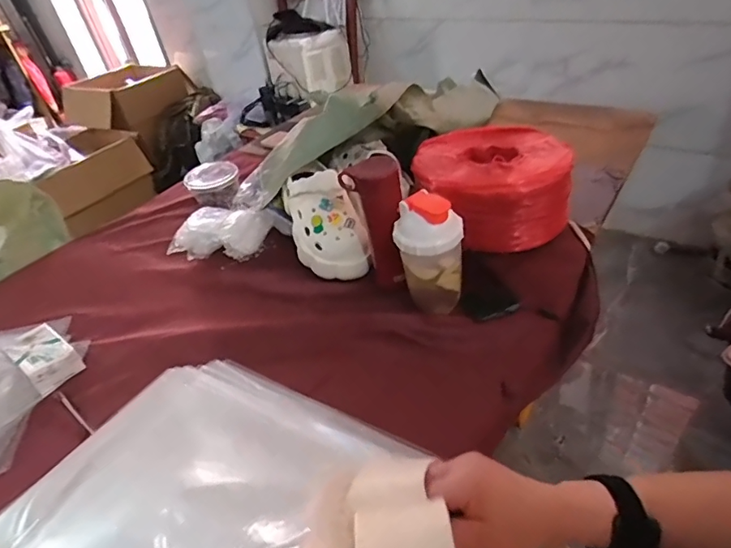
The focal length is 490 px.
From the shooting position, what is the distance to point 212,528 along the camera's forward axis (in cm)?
53.9

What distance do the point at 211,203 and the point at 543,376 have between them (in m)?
0.812

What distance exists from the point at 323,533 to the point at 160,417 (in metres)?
0.356

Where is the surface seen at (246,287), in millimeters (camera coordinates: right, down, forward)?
(-216, 24, 918)

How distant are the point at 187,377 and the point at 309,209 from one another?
354 millimetres

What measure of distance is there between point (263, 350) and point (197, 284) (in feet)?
0.860

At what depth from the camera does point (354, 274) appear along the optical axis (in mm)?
863

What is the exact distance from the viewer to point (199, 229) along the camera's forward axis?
1.013 m

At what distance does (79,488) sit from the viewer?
603 mm

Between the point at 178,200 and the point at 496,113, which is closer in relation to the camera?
the point at 178,200

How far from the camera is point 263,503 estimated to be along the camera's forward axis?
0.548 m

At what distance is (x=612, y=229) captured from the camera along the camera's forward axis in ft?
7.351

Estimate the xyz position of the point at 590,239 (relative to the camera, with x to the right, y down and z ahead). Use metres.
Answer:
(0.413, -0.064, 0.862)

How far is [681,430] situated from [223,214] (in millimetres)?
1320

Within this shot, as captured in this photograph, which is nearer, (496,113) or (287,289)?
(287,289)

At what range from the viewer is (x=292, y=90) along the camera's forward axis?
2.337m

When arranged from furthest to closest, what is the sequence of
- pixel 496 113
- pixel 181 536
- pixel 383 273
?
1. pixel 496 113
2. pixel 383 273
3. pixel 181 536

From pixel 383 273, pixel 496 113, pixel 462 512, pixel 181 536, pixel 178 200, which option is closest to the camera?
pixel 462 512

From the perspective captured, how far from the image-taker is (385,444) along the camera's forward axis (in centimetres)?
56.7

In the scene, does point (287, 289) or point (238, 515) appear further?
point (287, 289)

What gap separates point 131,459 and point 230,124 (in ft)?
7.892

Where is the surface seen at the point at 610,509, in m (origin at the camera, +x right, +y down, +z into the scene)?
(0.194, 0.186, 0.370)

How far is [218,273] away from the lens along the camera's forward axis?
0.964m
